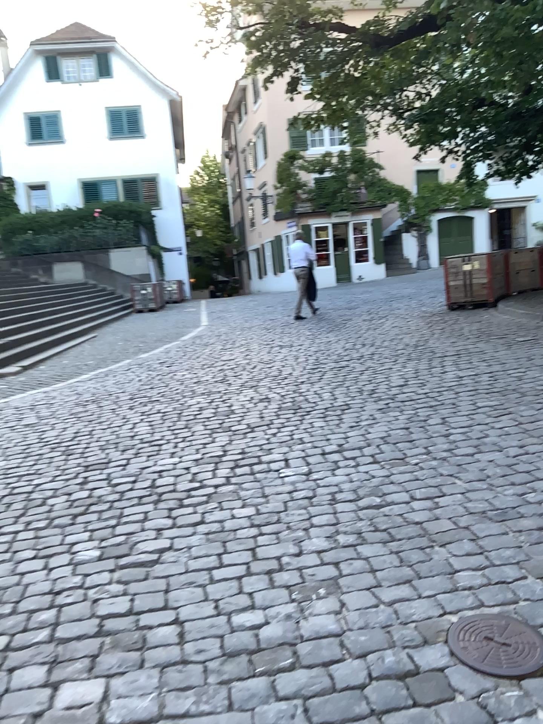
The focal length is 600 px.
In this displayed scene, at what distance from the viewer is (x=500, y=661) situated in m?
1.86

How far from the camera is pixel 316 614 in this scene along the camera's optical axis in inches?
86.1

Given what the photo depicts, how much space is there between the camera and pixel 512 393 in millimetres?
4840

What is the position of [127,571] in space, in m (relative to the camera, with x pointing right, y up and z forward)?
(-0.62, -0.95, 2.62)

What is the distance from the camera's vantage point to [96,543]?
2.92m

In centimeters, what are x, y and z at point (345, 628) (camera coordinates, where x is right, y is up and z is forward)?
(26, -95, 209)

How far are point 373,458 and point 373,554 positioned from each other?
1.23 metres

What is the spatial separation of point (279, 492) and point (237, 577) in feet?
3.03

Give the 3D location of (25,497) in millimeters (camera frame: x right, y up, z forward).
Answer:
(-1473, -864, 3617)

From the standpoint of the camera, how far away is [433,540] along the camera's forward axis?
2.66 metres

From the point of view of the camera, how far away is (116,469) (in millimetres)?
4000

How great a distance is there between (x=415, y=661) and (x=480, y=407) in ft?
9.74

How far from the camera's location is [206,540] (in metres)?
2.87

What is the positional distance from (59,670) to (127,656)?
22 cm

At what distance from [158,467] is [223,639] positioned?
200 centimetres

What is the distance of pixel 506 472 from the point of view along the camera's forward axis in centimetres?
334

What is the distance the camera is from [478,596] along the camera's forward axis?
220cm
